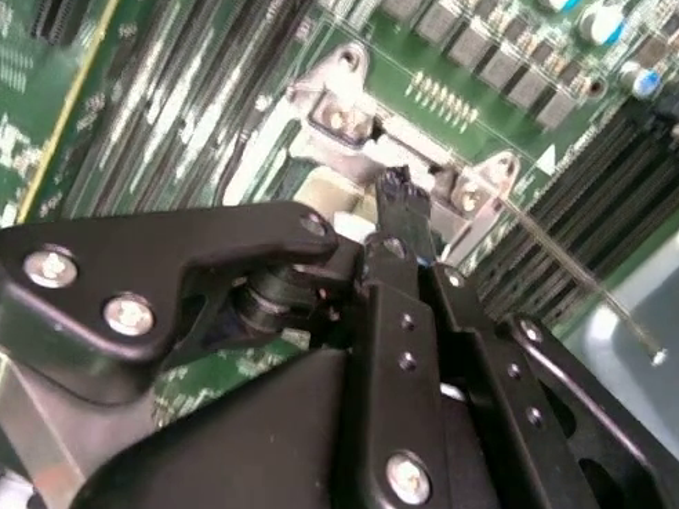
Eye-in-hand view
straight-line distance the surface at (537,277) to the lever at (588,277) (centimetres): 1.8
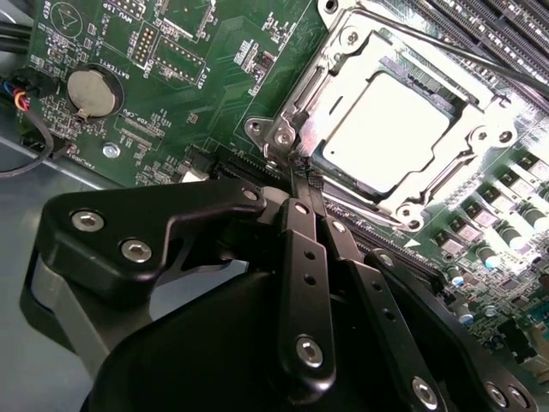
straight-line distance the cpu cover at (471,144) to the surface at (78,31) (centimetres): 16.9
